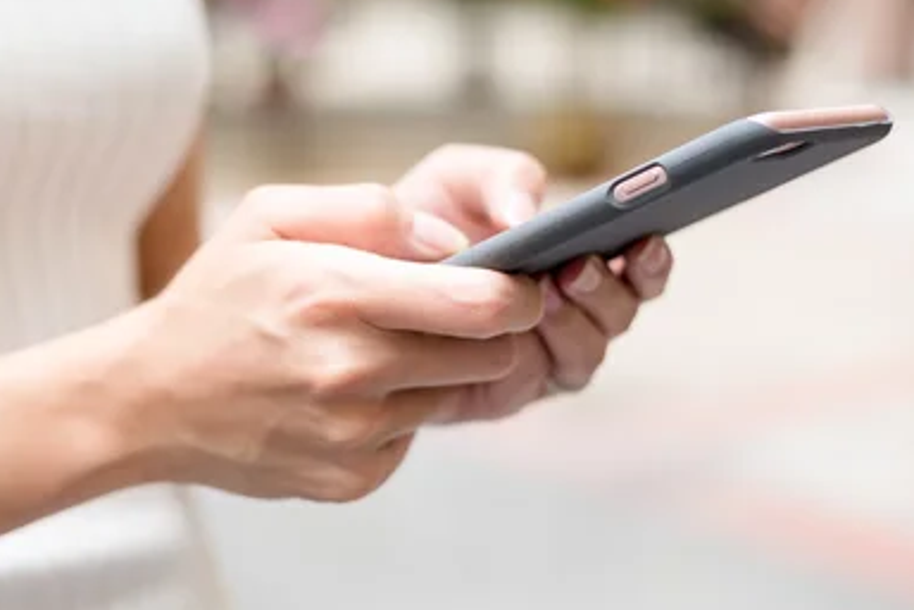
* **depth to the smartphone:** 72.0 cm
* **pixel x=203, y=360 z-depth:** 73.8 cm
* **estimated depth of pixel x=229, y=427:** 74.3 cm
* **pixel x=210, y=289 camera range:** 74.2 cm
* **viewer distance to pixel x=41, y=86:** 82.0 cm
